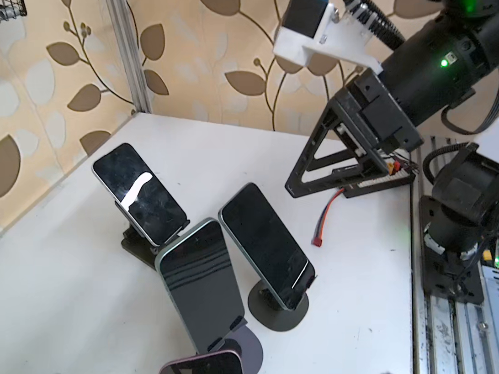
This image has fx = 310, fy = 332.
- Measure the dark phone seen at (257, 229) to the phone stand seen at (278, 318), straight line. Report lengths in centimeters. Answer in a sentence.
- As the crow flies, the dark phone seen at (257, 229) to the phone stand seen at (278, 318) is 13.4 cm.
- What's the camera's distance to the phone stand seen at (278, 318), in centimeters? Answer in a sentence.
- The phone stand seen at (278, 318) appears at a camera distance of 42.1 cm.
